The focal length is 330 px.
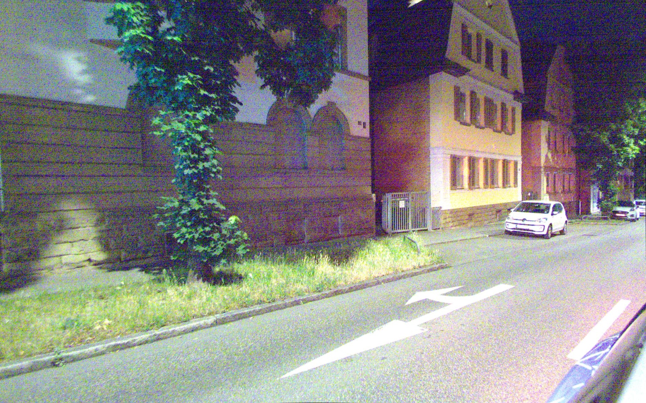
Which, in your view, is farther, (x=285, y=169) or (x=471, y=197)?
(x=471, y=197)

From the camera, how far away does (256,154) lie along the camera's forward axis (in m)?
8.61

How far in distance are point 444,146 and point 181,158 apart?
12.4m

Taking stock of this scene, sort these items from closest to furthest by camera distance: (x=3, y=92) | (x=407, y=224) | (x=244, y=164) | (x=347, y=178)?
(x=3, y=92) < (x=244, y=164) < (x=347, y=178) < (x=407, y=224)

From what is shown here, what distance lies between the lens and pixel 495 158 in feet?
58.5

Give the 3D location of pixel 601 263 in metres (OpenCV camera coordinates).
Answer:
(6.64, 1.49, 7.84)

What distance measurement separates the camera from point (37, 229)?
5772mm

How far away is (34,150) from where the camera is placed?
577 cm

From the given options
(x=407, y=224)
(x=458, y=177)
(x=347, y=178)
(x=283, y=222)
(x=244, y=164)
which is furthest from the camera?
(x=458, y=177)

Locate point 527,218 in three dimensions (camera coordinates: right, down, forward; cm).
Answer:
(845, 81, 1355)

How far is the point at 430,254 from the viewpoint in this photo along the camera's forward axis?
793 cm

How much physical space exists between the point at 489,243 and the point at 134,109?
1069 cm

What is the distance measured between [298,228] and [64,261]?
210 inches

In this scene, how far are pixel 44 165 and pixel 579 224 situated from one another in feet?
80.0

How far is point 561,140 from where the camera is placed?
25.6 m

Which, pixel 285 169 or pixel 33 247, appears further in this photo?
pixel 285 169

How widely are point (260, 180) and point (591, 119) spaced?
2472cm

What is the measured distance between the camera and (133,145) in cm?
677

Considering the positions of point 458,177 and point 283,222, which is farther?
point 458,177

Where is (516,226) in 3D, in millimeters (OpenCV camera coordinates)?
(8169, 1143, 13810)

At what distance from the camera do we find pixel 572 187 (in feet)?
93.0

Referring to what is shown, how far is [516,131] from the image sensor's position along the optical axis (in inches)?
773

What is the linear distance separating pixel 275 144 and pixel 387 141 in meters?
9.11
